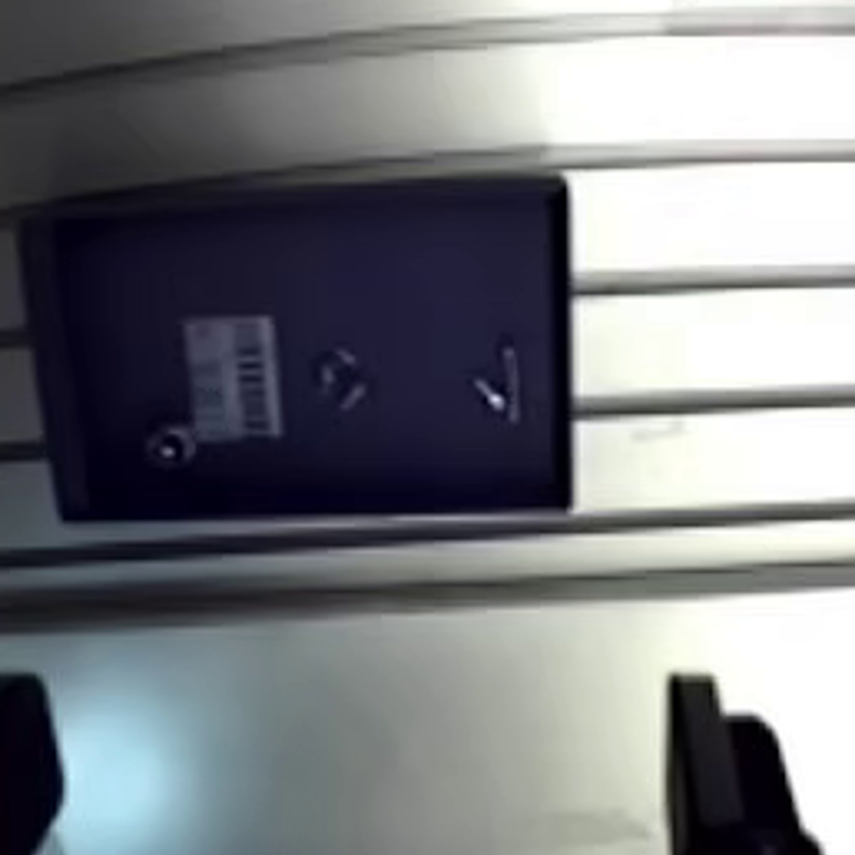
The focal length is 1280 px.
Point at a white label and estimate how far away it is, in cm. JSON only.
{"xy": [227, 339], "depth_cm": 48.1}
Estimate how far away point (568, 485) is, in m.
0.486
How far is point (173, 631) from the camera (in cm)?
52.8
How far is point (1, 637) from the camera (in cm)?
52.3
